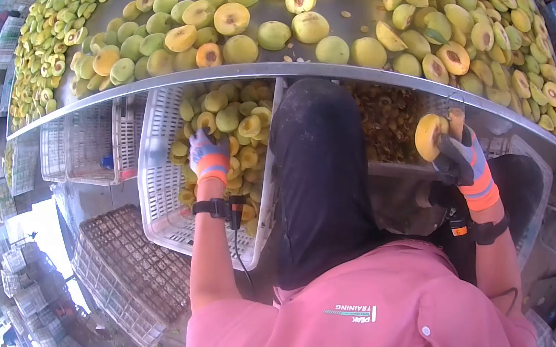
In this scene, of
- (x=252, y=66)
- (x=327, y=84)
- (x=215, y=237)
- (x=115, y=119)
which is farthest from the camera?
(x=115, y=119)

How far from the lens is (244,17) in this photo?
0.326 metres

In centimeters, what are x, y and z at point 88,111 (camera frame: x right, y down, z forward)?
(-84.1, -30.7, 73.8)

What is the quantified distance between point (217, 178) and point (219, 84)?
0.358m

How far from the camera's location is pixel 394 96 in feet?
2.211

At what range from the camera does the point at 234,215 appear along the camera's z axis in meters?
0.449

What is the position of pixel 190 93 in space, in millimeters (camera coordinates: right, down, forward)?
(-270, -256, 650)

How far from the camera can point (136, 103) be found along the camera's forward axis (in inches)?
27.26

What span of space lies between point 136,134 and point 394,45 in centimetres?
80.0

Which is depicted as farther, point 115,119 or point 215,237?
point 115,119

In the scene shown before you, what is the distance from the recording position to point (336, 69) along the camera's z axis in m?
0.303

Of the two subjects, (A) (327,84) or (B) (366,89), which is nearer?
(A) (327,84)

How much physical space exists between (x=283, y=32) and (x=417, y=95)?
1.878 ft

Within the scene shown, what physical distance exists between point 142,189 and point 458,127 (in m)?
0.712

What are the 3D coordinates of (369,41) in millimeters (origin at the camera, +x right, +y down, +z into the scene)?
(149, -220, 310)

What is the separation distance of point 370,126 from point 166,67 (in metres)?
0.620

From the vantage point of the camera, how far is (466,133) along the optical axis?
0.236 metres

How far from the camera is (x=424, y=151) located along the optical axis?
0.787 ft

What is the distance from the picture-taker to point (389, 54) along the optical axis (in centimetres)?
33.0

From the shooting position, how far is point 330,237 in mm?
318

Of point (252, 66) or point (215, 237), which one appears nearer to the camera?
point (252, 66)

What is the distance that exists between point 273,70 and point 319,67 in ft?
0.221

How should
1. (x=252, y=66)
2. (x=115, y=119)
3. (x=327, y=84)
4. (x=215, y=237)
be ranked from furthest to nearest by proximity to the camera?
(x=115, y=119)
(x=215, y=237)
(x=252, y=66)
(x=327, y=84)
